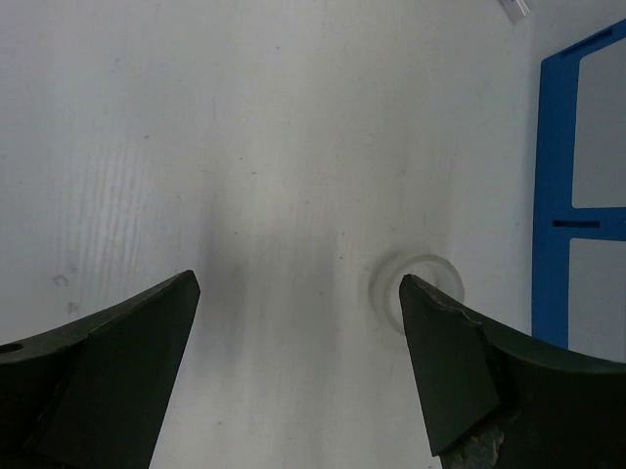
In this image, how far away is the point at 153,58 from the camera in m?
0.20

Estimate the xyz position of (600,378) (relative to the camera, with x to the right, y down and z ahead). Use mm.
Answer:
(36, 17, 48)

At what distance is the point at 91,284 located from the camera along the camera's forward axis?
0.20 metres

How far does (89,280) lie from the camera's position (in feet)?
0.64

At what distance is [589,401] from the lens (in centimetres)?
5.0

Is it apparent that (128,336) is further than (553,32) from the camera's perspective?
No

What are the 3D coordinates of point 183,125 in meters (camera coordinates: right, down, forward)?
(-0.069, -0.061, 0.202)

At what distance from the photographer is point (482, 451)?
3.15 inches

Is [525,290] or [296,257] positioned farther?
[525,290]

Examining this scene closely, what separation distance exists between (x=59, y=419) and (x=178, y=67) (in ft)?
0.59

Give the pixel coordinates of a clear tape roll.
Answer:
[383, 291]

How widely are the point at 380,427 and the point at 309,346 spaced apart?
2.82 inches

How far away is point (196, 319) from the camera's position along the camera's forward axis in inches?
8.25

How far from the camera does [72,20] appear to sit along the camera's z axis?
18.8 centimetres

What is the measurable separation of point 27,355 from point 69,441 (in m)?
0.02

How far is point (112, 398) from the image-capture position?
8.9 centimetres

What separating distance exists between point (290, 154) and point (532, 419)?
179mm

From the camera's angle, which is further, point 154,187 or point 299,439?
point 299,439
